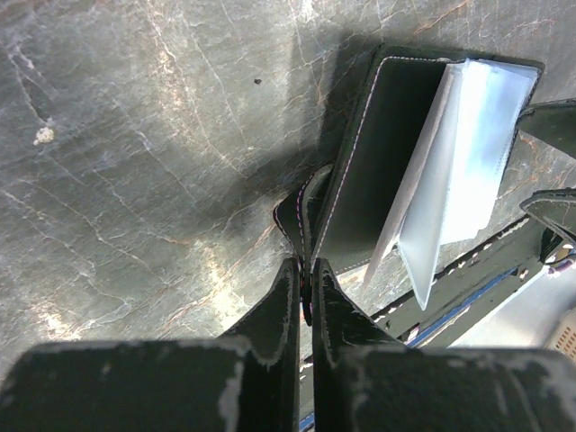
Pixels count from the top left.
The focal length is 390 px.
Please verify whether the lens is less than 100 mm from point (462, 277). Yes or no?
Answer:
No
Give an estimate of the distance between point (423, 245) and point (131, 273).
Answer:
The Euclidean distance from point (423, 245) to point (131, 273) measures 112 mm.
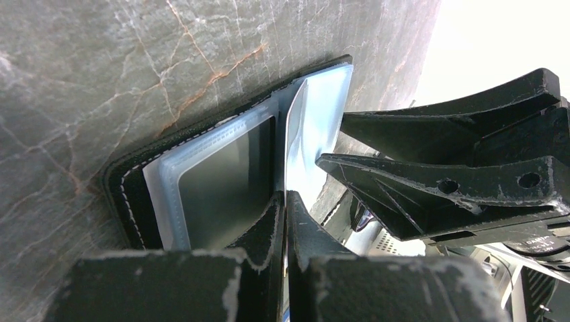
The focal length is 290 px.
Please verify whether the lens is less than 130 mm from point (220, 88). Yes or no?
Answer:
Yes
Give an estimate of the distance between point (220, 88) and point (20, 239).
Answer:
The Euclidean distance from point (220, 88) to point (20, 239) measures 68 mm.
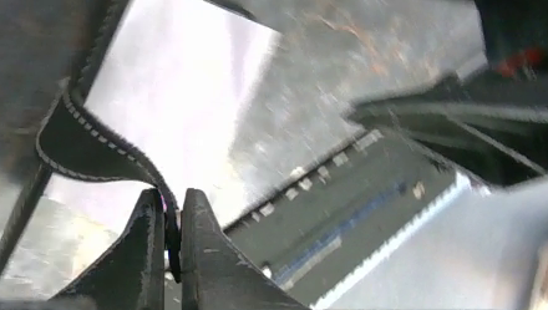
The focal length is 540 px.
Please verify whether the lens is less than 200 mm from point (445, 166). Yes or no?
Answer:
No
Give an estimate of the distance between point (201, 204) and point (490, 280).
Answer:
The Euclidean distance from point (201, 204) to point (490, 280) measures 649 mm.
